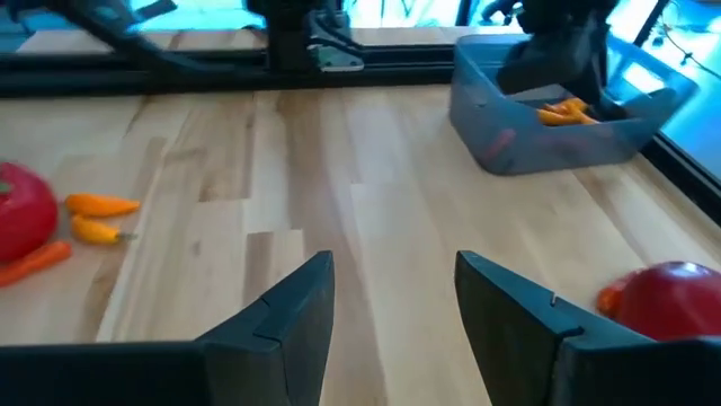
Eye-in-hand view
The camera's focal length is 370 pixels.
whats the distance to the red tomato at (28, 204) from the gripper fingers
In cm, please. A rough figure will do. 27
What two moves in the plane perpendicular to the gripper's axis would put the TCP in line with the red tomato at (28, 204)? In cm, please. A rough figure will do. 24 left, 3 down
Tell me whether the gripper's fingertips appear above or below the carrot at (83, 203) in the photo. Below
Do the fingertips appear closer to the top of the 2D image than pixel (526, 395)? Yes
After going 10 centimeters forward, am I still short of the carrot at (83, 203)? Yes
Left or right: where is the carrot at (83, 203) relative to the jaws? left
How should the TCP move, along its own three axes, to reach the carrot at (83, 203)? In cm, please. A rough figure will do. 23 left, 4 down, 17 forward
